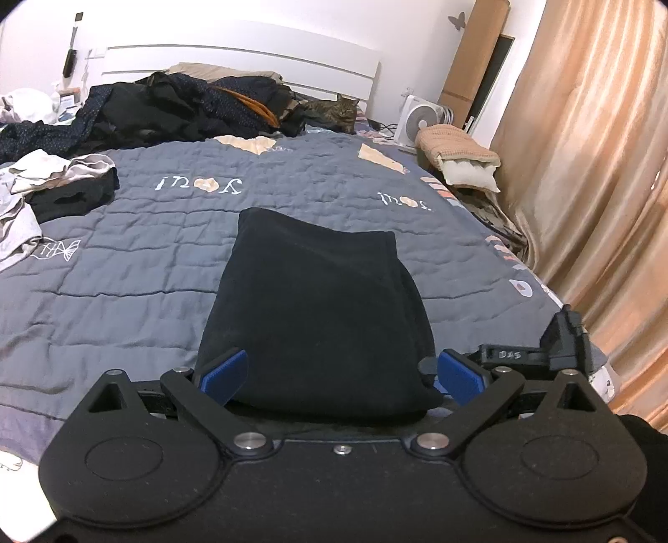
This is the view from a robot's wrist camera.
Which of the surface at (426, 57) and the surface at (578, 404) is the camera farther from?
the surface at (426, 57)
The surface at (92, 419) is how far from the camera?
approx. 53 mm
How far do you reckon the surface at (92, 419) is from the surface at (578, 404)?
approx. 135 mm
